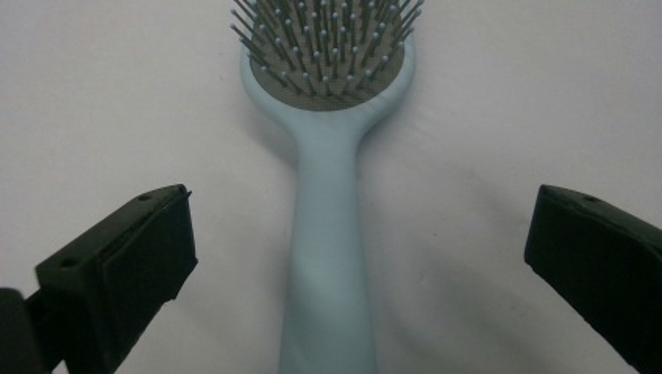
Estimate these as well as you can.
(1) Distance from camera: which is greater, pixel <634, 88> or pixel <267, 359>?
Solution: Pixel <634, 88> is the farther one.
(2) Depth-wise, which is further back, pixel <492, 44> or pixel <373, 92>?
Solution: That's pixel <492, 44>.
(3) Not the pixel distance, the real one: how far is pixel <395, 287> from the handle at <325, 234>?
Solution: roughly 0.036 metres
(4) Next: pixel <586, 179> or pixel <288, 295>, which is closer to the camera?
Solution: I'd say pixel <288, 295>.
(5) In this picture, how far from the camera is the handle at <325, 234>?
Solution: The depth is 0.107 metres.
